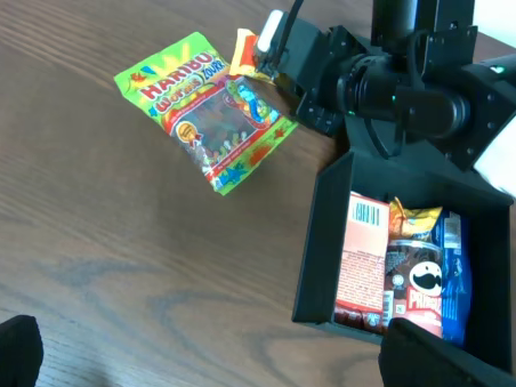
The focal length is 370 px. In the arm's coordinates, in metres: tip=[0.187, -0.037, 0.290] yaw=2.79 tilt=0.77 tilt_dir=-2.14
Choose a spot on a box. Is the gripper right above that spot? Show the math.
Box: pixel (417, 177)
Spot straight below the gripper: (145, 321)
Offset right in the image ≈ 0.278 m
Offset up in the image ≈ 0.153 m
Image right, in the arm's axes = (cos(yaw), sin(yaw)) = (cos(2.79), sin(2.79)) = (-0.939, 0.344)
Image up, in the arm's axes = (-sin(yaw), cos(yaw)) = (-0.344, -0.939)
Move = offset right · image right + offset up · image up = 0.278 · (-0.939, 0.344) + 0.153 · (-0.344, -0.939) = (-0.314, -0.048) m
Target = tip + move = (0.187, -0.037) + (-0.314, -0.048) = (-0.127, -0.085) m
Distance to move = √((-0.314)² + (-0.048)²) = 0.318 m
Lined up (within 0.02 m)? 0.318 ≥ 0.02, so no
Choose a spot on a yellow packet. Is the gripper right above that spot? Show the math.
Yellow packet: pixel (412, 224)
Spot straight below the gripper: (145, 321)
Offset right in the image ≈ 0.288 m
Offset up in the image ≈ 0.108 m
Image right, in the arm's axes = (cos(yaw), sin(yaw)) = (cos(2.79), sin(2.79)) = (-0.939, 0.344)
Image up, in the arm's axes = (-sin(yaw), cos(yaw)) = (-0.344, -0.939)
Move = offset right · image right + offset up · image up = 0.288 · (-0.939, 0.344) + 0.108 · (-0.344, -0.939) = (-0.308, -0.002) m
Target = tip + move = (0.187, -0.037) + (-0.308, -0.002) = (-0.121, -0.039) m
Distance to move = √((-0.308)² + (-0.002)²) = 0.308 m
Lined up (within 0.02 m)? 0.308 ≥ 0.02, so no
